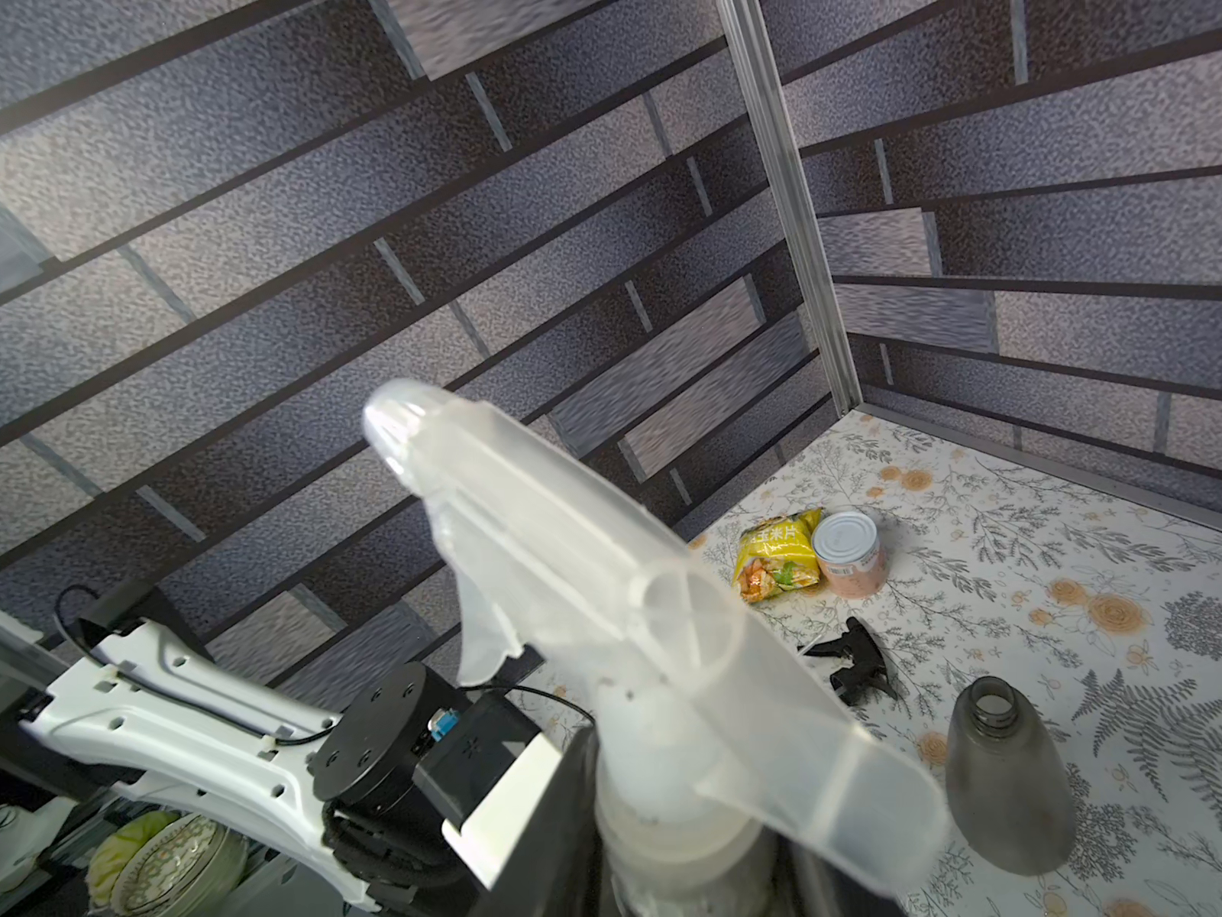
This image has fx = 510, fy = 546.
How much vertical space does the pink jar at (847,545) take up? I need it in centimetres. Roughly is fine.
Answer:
6 centimetres
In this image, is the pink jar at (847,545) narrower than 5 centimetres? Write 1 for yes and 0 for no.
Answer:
0
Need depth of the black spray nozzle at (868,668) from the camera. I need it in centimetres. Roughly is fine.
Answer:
51 centimetres
